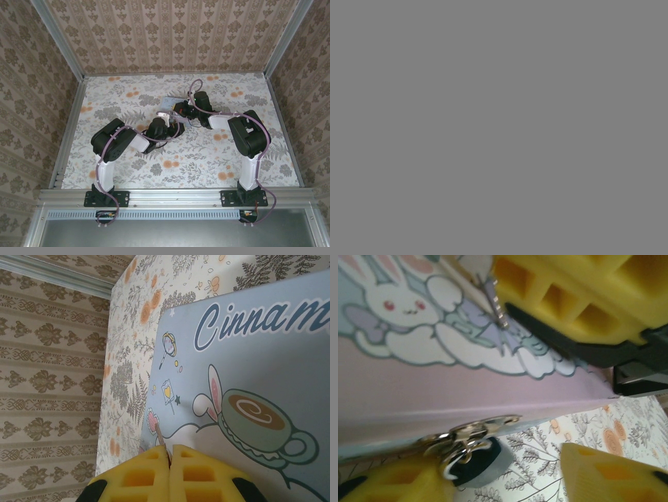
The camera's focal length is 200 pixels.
the key seen at [496, 302] sideways correction:
left 0.4 cm
fingertip-to-little dark bluish padlock seen at [478, 465] distance:
1.7 cm
fingertip distance (the metal hasp seen at [469, 433]):
4.0 cm
the key seen at [496, 302] vertical offset from gripper line, end-effector frame:
up 6.7 cm
